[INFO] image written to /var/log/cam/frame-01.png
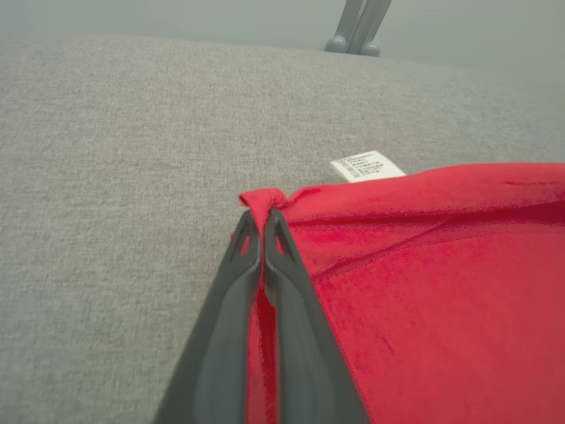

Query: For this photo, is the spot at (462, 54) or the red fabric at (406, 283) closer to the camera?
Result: The red fabric at (406, 283)
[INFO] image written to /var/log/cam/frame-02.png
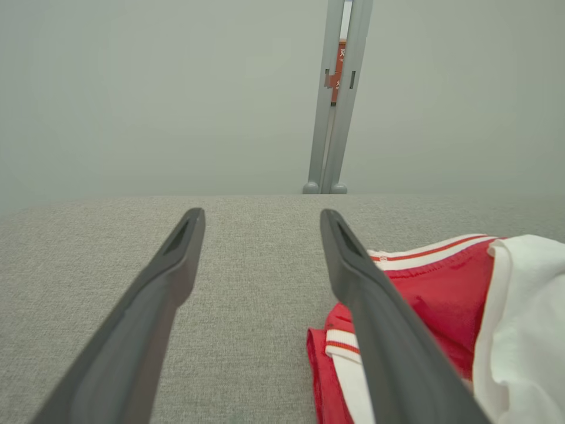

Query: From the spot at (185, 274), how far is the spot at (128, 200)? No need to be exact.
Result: ~342 millimeters
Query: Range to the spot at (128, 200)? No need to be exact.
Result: ~368 millimeters
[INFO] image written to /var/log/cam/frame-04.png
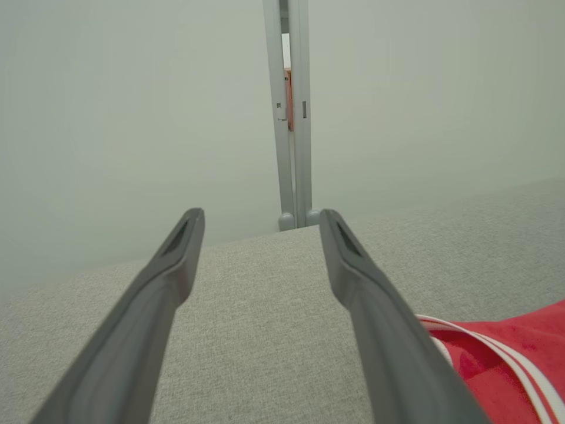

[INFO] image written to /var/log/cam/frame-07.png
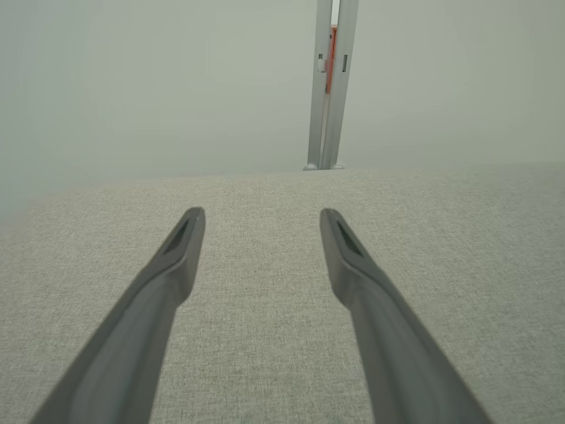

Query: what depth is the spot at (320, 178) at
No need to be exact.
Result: ~420 millimeters
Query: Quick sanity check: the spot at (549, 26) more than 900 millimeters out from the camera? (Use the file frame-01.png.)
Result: Nope
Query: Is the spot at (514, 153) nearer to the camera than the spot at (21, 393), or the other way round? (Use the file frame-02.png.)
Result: The spot at (21, 393)
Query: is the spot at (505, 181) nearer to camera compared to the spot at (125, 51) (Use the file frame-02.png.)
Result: Nope
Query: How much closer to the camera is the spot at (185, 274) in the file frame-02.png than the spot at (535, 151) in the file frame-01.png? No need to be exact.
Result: 157 millimeters
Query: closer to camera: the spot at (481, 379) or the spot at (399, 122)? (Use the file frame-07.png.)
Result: The spot at (481, 379)
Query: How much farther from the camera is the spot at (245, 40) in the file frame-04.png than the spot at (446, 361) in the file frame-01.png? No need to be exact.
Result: 397 millimeters
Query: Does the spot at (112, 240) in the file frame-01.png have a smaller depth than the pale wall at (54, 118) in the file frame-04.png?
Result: Yep
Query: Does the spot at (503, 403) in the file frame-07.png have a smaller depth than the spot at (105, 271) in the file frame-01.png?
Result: Nope
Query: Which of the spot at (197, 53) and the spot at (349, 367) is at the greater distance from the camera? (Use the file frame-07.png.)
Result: The spot at (197, 53)
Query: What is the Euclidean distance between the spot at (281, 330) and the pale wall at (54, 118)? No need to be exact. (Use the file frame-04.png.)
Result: ~577 millimeters
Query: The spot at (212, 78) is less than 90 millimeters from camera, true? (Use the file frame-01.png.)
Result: Nope
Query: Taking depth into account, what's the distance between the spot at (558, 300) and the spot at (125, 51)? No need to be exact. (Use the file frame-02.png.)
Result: ~683 millimeters
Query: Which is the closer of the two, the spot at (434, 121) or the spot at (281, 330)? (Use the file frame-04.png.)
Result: The spot at (281, 330)
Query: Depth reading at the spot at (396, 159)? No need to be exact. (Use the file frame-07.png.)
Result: ~773 millimeters
